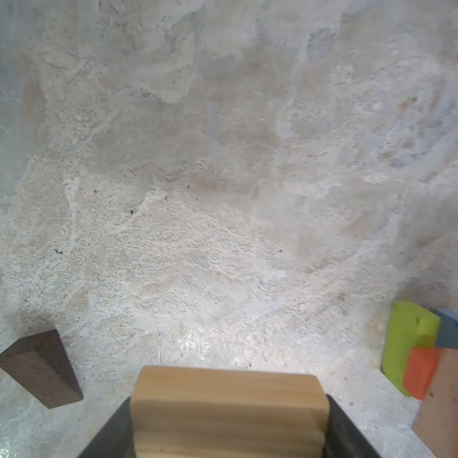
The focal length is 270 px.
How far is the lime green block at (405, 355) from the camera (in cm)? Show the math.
Physical span ≈ 6.2 cm
Opposite edges: (397, 388), (418, 305)
Span in pixels = sqrt((418 - 397)^2 + (388 - 305)^2) = 86 px
Depth = focal length * physical span / span in pixels = 270 * 6.2 / 86 = 19.5 cm
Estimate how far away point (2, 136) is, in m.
0.17
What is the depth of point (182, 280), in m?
0.20
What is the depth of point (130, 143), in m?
0.18
